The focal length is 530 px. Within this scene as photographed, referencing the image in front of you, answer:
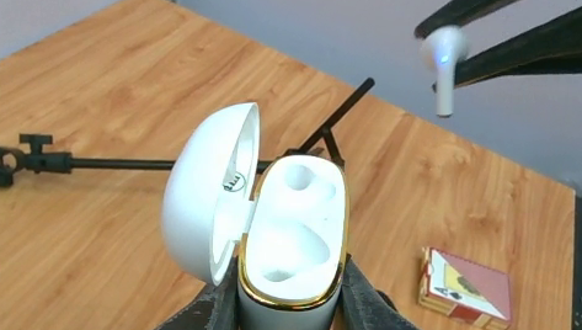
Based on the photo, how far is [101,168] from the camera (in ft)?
1.662

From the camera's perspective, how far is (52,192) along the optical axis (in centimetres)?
50.8

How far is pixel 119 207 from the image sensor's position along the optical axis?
514mm

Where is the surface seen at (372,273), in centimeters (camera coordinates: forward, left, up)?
(52.9, -8.2, -11.0)

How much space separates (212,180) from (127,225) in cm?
41.7

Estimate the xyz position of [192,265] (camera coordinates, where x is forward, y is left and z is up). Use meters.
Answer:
(0.106, 0.020, -0.020)

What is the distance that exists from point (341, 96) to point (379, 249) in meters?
0.276

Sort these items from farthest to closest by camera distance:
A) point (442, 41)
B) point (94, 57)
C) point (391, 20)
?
point (391, 20), point (94, 57), point (442, 41)

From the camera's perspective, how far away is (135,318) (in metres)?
0.431

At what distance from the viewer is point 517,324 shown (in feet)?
1.728

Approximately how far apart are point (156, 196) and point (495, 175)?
0.445 m

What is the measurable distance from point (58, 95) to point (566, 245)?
62.8 centimetres

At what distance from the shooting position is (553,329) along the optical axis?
53.3 centimetres

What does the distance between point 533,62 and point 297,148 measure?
415mm

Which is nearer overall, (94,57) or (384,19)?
(94,57)

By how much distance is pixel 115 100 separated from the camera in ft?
2.076

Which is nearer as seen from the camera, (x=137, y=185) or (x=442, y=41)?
(x=442, y=41)

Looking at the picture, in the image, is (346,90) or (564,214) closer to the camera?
(564,214)

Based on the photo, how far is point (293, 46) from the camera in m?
0.859

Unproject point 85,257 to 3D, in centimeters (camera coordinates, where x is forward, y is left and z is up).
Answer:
(46.1, 18.0, -8.2)

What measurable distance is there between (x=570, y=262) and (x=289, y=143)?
363 millimetres

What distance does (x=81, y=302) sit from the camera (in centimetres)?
42.9

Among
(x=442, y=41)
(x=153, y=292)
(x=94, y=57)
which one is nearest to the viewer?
(x=442, y=41)
